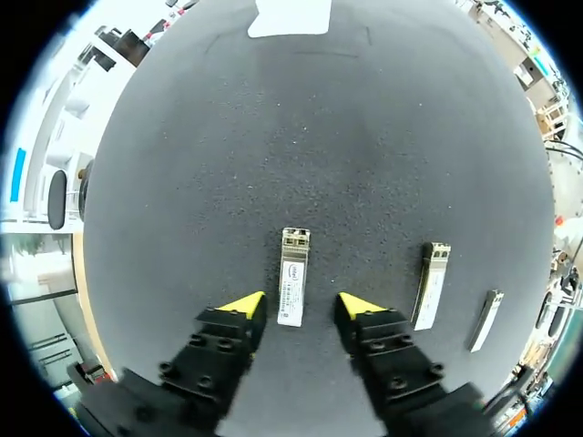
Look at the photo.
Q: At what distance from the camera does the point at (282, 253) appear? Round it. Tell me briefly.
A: 10 cm or so.
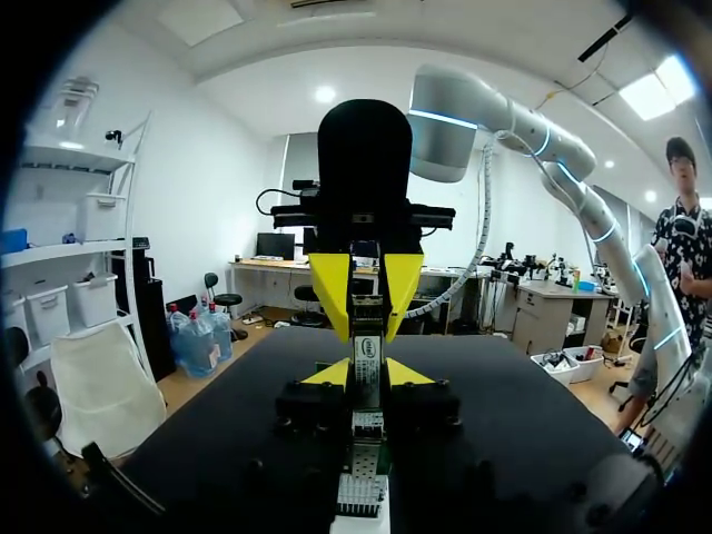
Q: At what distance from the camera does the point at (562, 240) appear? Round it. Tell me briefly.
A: 249 cm or so.
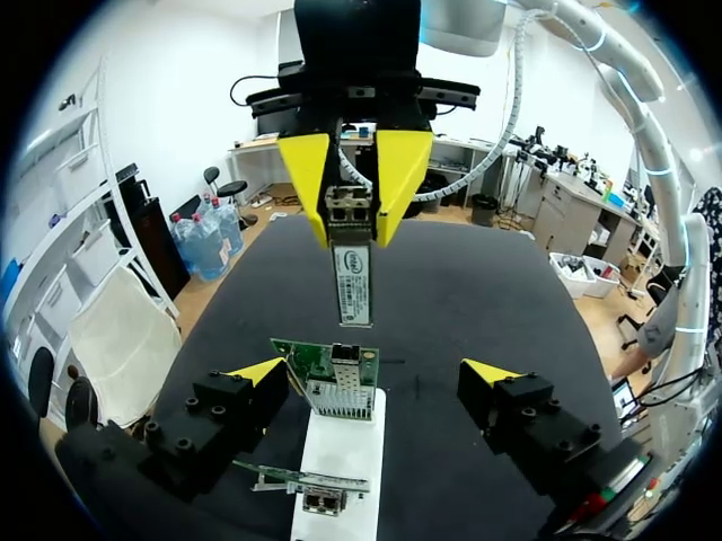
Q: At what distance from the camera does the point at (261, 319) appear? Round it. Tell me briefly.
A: 33 cm or so.
